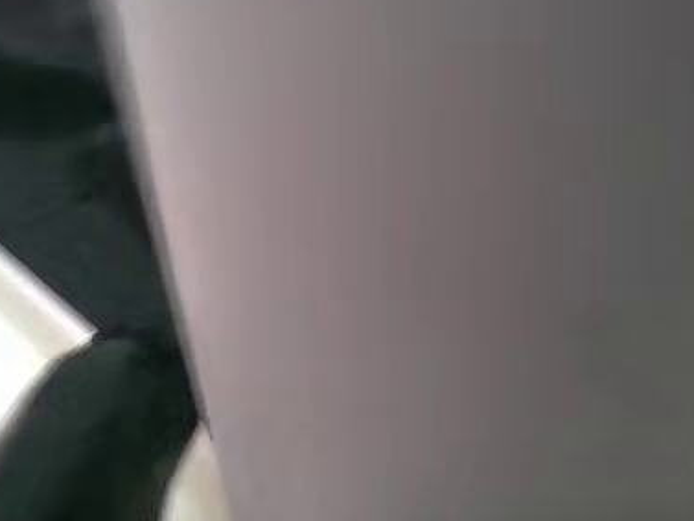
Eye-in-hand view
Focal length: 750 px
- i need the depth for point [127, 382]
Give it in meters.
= 0.072
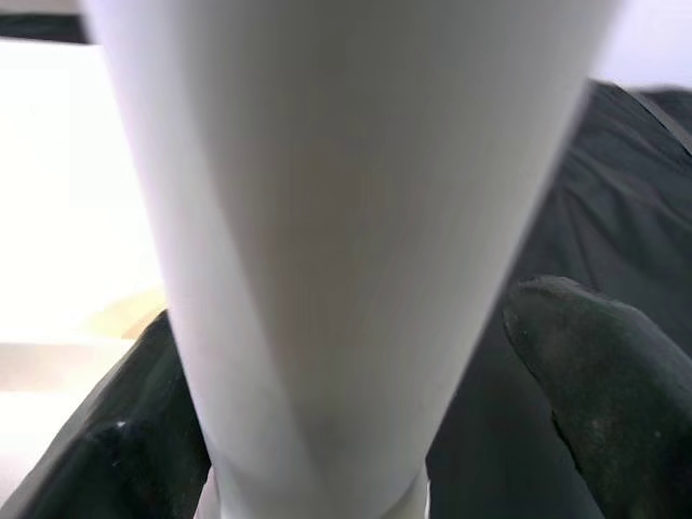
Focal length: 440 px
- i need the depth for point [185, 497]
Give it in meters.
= 0.066
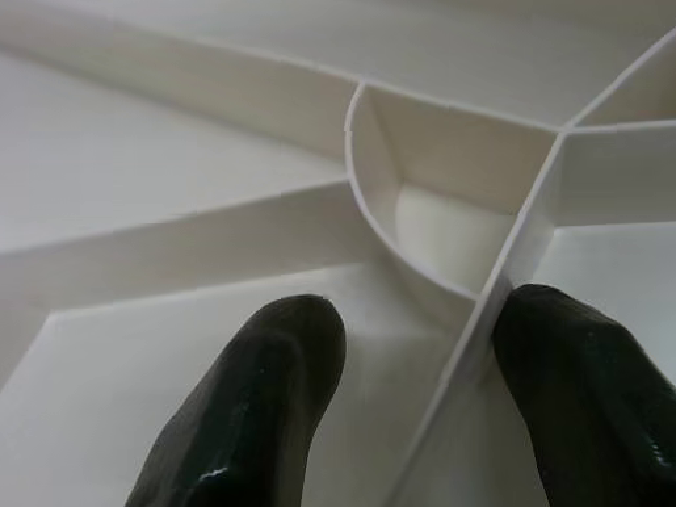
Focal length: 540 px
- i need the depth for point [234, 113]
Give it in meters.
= 0.159
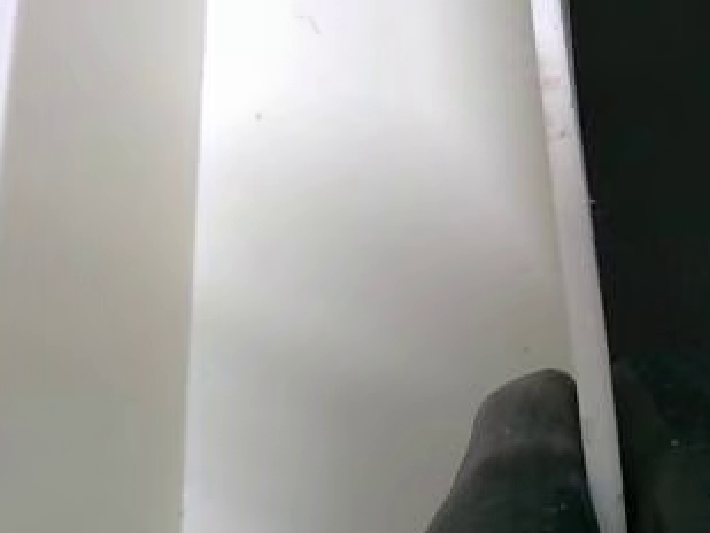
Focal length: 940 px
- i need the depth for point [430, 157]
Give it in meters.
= 0.161
